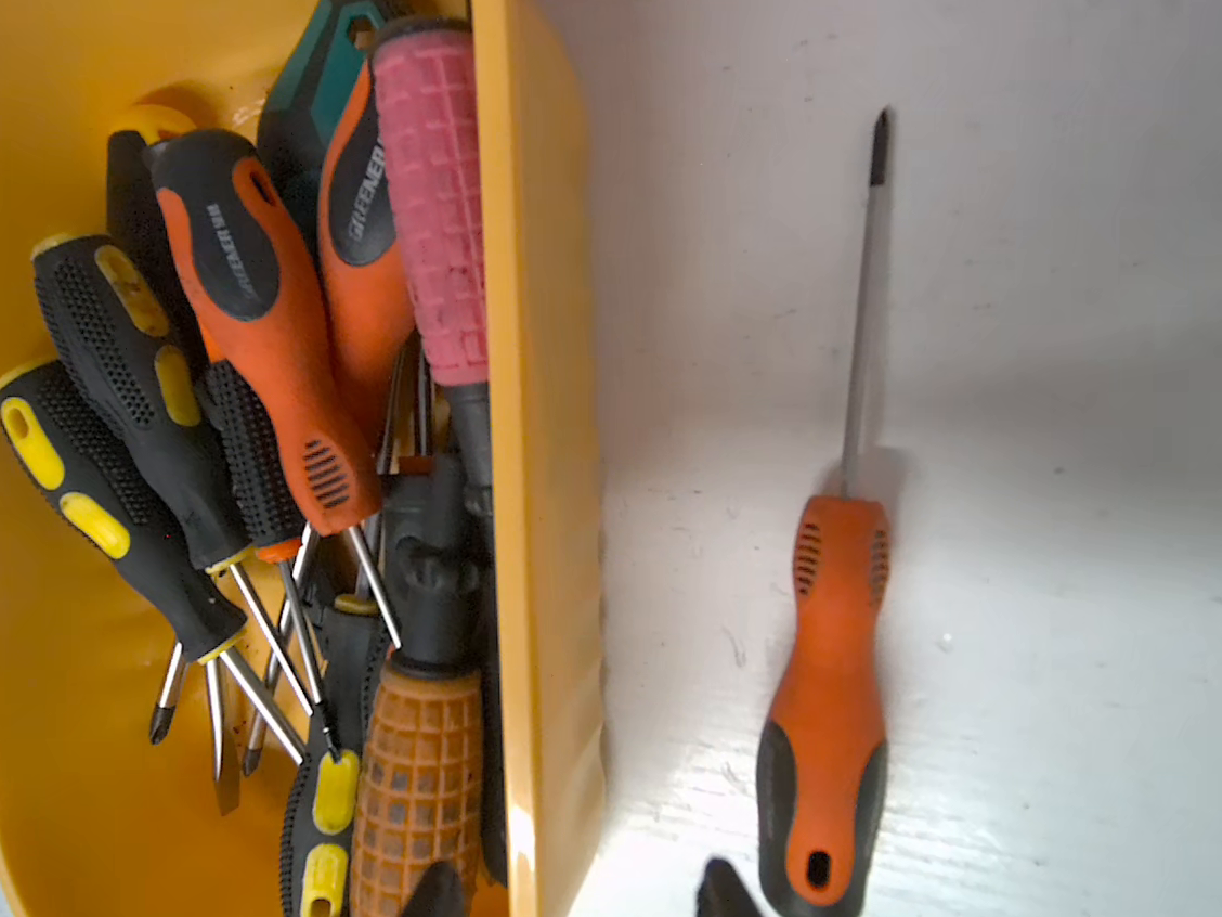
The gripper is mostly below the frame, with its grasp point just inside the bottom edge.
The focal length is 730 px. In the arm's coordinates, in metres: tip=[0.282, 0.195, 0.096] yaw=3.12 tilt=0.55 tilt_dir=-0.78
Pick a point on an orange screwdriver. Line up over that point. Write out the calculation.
Orange screwdriver: pixel (821, 738)
Going straight down, the gripper lands at: (717, 677)
Error right in the picture: about 0.025 m
Error up in the picture: about 0.000 m
Picture right, in the arm's axes = (cos(yaw), sin(yaw)) = (cos(3.12), sin(3.12)) = (-1.000, 0.022)
Picture up, in the arm's axes = (-sin(yaw), cos(yaw)) = (-0.022, -1.000)
Move = error right * picture right + error up * picture up = 0.025 * (-1.000, 0.022) + 0.000 * (-0.022, -1.000) = (-0.025, 0.001) m
Goal = tip + move = (0.282, 0.195) + (-0.025, 0.001) = (0.257, 0.196) m
Length of the move = sqrt((-0.025)^2 + 0.001^2) = 0.025 m
Lined up to begin with (within 0.02 m)? 0.025 >= 0.02, so no
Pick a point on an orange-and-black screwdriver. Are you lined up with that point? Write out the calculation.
Orange-and-black screwdriver: pixel (244, 263)
Going straight down, the gripper lands at: (717, 677)
Error right in the picture: about -0.088 m
Error up in the picture: about 0.087 m
Picture right, in the arm's axes = (cos(yaw), sin(yaw)) = (cos(3.12), sin(3.12)) = (-1.000, 0.022)
Picture up, in the arm's axes = (-sin(yaw), cos(yaw)) = (-0.022, -1.000)
Move = error right * picture right + error up * picture up = -0.088 * (-1.000, 0.022) + 0.087 * (-0.022, -1.000) = (0.086, -0.089) m
Goal = tip + move = (0.282, 0.195) + (0.086, -0.089) = (0.368, 0.106) m
Length of the move = sqrt(0.086^2 + (-0.089)^2) = 0.124 m
Lined up (within 0.02 m)? 0.124 >= 0.02, so no
